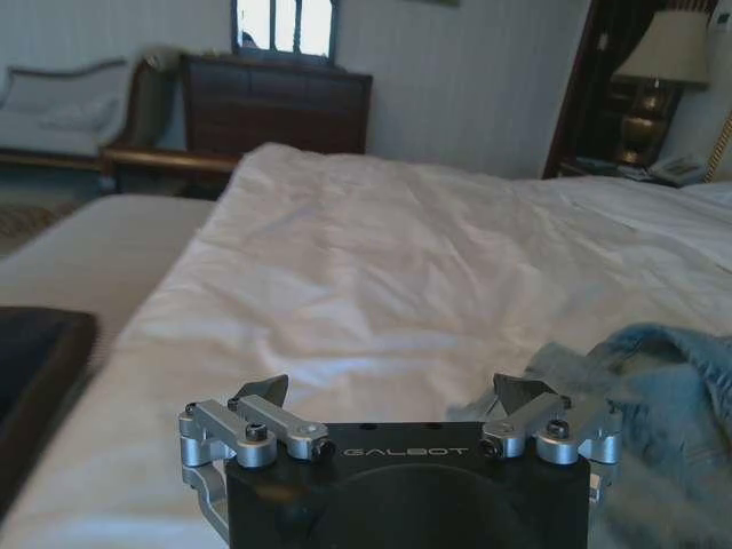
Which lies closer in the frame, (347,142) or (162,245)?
(162,245)

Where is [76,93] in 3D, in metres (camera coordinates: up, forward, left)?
(1.219, 2.918, 1.907)

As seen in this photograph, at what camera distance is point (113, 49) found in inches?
118.00

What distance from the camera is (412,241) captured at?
832 millimetres

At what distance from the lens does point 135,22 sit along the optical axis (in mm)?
2946

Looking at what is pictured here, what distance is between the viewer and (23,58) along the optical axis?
116.53 inches

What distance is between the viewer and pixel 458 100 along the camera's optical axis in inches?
134.43

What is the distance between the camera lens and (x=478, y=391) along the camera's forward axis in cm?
47.5

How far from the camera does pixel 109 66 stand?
297.3cm

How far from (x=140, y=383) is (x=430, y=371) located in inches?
11.32

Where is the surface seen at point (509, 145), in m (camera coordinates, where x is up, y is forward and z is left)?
(1.077, 3.614, -1.133)

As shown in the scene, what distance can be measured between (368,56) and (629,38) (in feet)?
6.065

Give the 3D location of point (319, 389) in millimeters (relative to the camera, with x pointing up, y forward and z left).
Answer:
(-108, 447, 48)

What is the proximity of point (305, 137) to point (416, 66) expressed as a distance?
3.439 ft

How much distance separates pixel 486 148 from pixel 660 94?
144.6 centimetres

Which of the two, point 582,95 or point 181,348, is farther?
point 582,95

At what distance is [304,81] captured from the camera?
9.164ft

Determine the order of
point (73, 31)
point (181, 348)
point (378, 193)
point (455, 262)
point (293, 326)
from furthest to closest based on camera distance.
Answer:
1. point (73, 31)
2. point (378, 193)
3. point (455, 262)
4. point (293, 326)
5. point (181, 348)

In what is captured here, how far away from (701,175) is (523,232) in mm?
1668

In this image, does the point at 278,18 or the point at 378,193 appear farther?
the point at 278,18

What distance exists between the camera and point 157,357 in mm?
432

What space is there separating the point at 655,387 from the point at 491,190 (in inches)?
41.00

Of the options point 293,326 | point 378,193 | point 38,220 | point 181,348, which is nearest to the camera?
point 181,348
